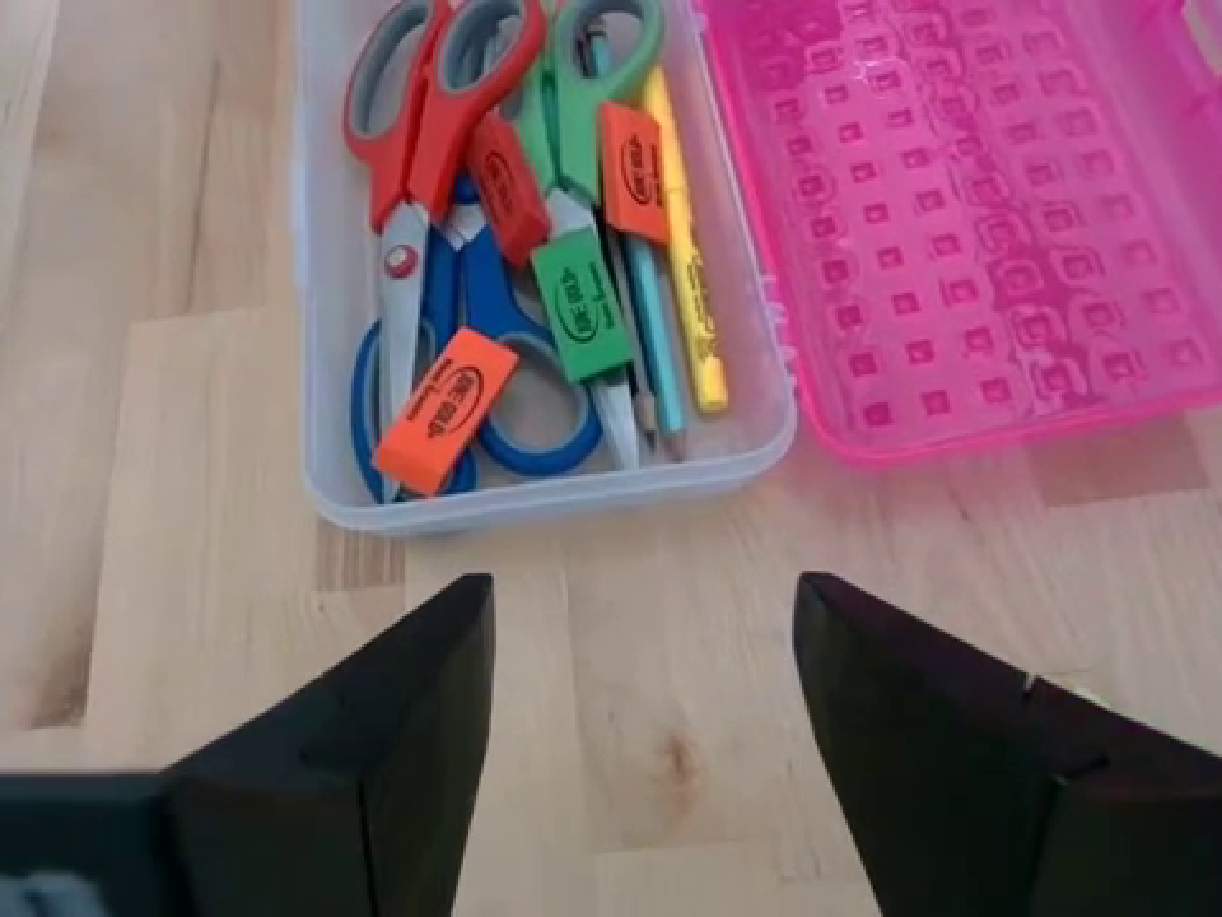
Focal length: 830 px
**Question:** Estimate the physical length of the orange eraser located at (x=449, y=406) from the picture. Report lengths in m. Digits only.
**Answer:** 0.048

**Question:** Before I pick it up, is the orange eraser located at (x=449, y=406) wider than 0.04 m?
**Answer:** No.

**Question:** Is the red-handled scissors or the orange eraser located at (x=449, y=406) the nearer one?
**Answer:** orange eraser

